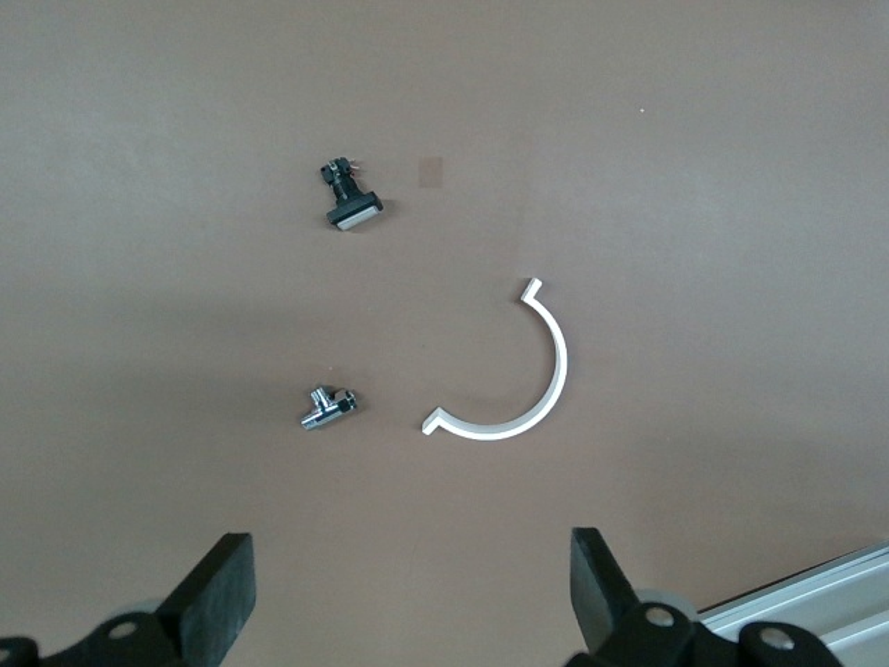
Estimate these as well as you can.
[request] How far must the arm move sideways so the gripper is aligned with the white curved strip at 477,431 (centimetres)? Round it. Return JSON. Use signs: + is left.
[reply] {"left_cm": -4}
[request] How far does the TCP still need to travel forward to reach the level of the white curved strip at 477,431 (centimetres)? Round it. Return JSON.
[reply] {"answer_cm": 39}
